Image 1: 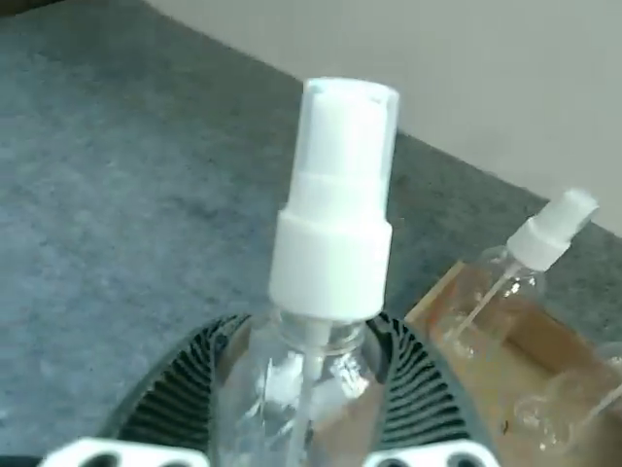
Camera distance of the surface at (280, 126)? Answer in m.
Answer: Approximately 0.424 meters.
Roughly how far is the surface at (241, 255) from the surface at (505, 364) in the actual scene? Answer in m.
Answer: Approximately 0.198 meters.
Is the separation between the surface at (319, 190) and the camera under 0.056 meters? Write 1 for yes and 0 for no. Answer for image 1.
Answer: 0
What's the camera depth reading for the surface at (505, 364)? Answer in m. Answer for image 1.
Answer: Approximately 0.289 meters.
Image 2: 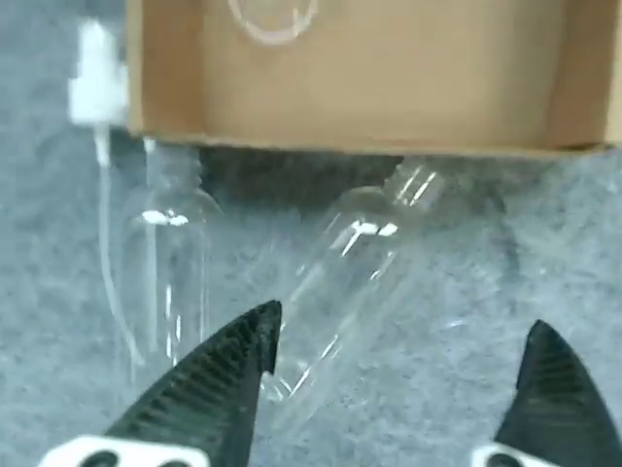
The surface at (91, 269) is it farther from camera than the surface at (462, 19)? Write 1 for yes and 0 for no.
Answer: 1
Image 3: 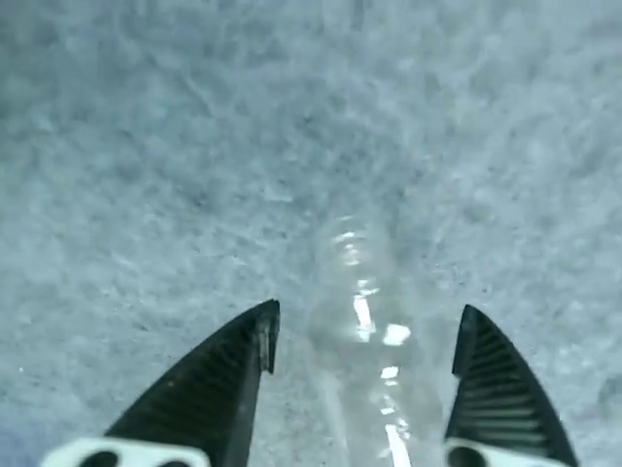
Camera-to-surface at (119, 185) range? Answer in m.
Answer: Approximately 0.131 meters.
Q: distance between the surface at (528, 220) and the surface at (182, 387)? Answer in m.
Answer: Approximately 0.102 meters.
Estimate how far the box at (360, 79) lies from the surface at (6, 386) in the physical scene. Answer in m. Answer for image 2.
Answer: Approximately 0.229 meters.
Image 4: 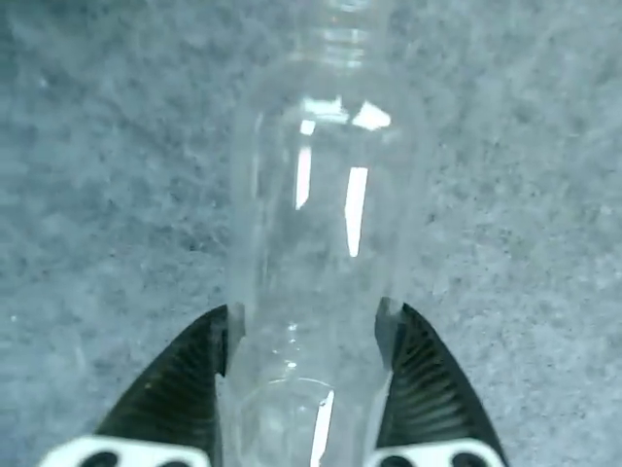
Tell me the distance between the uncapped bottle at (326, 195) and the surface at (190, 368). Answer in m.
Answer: Approximately 0.063 meters.
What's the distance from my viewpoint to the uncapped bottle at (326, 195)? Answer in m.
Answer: Approximately 0.133 meters.
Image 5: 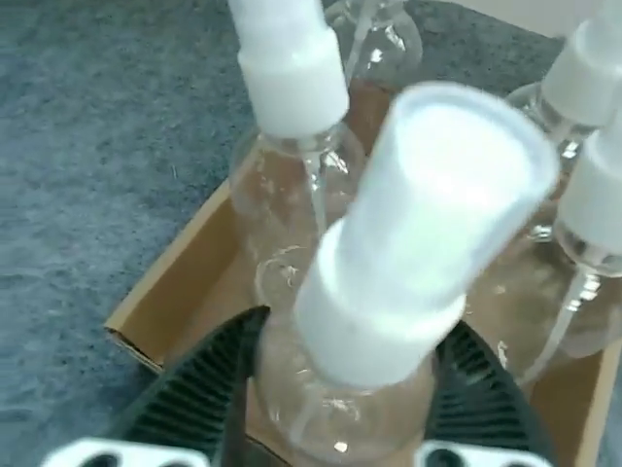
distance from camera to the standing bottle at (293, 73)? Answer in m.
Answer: Approximately 0.091 meters.
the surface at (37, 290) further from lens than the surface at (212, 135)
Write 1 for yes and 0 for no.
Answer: 0
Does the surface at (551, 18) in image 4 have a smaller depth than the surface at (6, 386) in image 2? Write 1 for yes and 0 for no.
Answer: 1
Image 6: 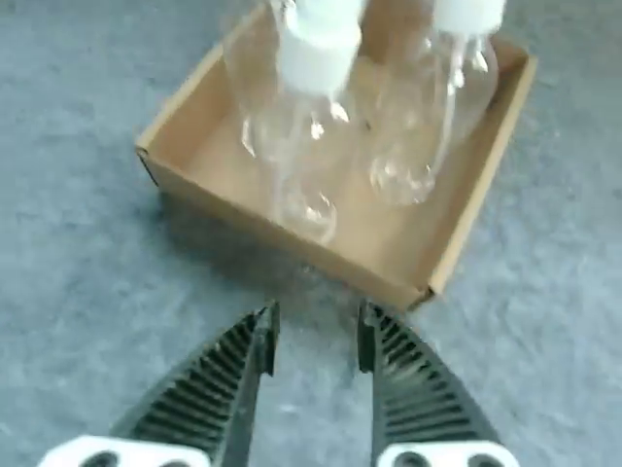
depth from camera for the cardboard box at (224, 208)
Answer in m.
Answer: Approximately 0.212 meters.
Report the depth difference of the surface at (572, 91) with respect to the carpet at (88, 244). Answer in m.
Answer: Approximately 0.063 meters.
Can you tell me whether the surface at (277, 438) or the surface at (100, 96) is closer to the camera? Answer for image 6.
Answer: The surface at (277, 438).
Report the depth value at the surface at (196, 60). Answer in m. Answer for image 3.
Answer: Approximately 0.113 meters.
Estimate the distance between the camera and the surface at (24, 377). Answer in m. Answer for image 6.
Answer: Approximately 0.193 meters.
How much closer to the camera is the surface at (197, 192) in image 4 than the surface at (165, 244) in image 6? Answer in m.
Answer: 0.085 meters.
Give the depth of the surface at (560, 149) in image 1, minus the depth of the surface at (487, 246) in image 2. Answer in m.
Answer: 0.187 meters.
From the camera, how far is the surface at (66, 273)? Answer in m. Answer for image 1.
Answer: Approximately 0.308 meters.
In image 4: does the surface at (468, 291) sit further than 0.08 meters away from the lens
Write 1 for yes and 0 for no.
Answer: 1
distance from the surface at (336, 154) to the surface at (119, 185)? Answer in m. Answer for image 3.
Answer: Approximately 0.066 meters.
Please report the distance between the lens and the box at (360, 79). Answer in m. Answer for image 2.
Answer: Approximately 0.171 meters.
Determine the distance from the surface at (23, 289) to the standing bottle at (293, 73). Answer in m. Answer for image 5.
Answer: Approximately 0.169 meters.
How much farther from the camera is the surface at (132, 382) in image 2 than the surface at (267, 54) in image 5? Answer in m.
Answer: 0.116 meters.
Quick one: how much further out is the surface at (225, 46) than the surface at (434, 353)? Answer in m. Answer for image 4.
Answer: Approximately 0.031 meters.
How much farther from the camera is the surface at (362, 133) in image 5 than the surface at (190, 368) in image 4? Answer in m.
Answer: 0.082 meters.
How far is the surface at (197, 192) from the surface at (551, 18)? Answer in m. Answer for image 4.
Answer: Approximately 0.128 meters.
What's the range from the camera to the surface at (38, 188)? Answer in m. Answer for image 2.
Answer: Approximately 0.206 meters.
